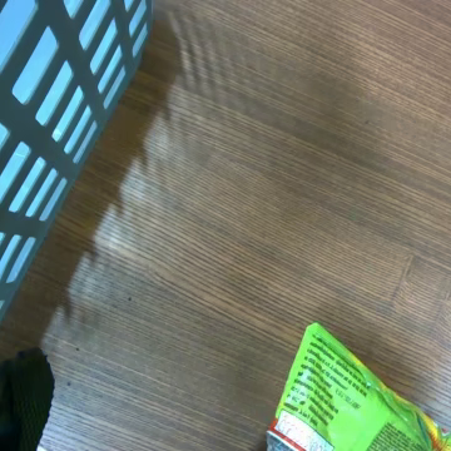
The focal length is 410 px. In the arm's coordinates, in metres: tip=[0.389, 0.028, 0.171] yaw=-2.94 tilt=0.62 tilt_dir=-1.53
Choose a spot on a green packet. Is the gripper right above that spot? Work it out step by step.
Green packet: at (340, 412)
Spot straight below the gripper: (223, 318)
Gap right in the image ≈ 0.073 m
Gap up in the image ≈ -0.055 m
Image right, in the arm's axes = (cos(yaw), sin(yaw)) = (cos(-2.94), sin(-2.94)) = (-0.980, -0.200)
Image up, in the arm's axes = (-sin(yaw), cos(yaw)) = (0.200, -0.980)
Move = gap right * image right + gap up * image up = 0.073 * (-0.980, -0.200) + (-0.055) * (0.200, -0.980) = (-0.083, 0.039) m
Goal = tip + move = (0.389, 0.028) + (-0.083, 0.039) = (0.306, 0.067) m
Length of the move = sqrt((-0.083)^2 + 0.039^2) = 0.092 m
Lined up (within 0.02 m)? 0.092 >= 0.02, so no
